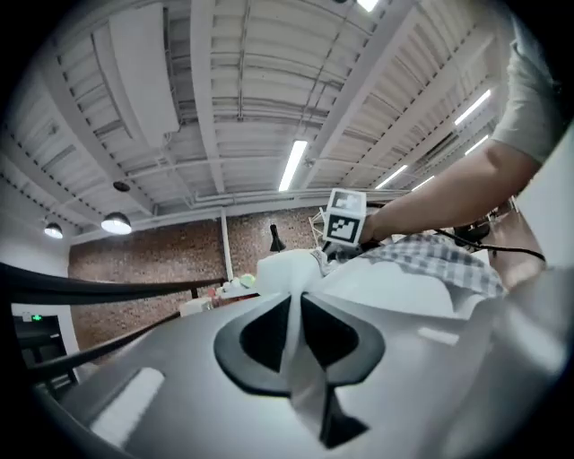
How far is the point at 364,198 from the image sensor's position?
21.6cm

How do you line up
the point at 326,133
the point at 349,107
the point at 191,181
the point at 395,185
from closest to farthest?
the point at 349,107, the point at 326,133, the point at 191,181, the point at 395,185

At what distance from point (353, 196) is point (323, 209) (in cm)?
375.7

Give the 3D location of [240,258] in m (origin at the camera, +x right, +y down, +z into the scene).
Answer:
(-1.093, 0.699, 2.805)

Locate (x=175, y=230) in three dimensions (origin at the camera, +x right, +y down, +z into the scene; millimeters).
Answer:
(-2663, 99, 2569)

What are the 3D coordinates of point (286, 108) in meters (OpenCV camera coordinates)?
(-0.068, -1.728, 1.604)

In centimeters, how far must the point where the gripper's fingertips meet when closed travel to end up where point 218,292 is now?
100.7

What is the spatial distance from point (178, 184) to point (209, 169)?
63.0 cm

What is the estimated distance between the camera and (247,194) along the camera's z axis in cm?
286.8

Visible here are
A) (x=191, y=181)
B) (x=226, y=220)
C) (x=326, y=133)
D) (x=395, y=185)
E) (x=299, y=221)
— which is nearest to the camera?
(x=326, y=133)

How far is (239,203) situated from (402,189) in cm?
598.3

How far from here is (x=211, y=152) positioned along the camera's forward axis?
5.571ft

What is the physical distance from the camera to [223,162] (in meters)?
2.267

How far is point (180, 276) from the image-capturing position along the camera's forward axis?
90.86 inches

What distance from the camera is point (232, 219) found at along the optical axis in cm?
304.4

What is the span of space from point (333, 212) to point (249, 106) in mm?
2138

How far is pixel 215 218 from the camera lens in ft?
9.608

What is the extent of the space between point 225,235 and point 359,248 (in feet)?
9.616

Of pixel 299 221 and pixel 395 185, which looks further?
pixel 395 185

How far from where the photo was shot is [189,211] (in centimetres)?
270.5

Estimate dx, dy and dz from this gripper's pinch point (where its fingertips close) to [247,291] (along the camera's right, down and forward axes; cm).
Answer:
(-24.9, 31.1, 58.5)

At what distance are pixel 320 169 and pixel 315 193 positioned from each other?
64.5 cm

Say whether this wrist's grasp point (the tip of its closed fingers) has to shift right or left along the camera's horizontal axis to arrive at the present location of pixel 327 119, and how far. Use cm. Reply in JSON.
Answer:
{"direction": "right", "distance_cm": 59.2}

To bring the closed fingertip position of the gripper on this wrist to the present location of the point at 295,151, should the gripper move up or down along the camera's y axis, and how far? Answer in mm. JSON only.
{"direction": "up", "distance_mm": 1108}

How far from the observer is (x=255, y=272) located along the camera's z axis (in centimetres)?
278.5

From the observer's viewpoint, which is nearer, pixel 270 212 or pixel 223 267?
pixel 223 267
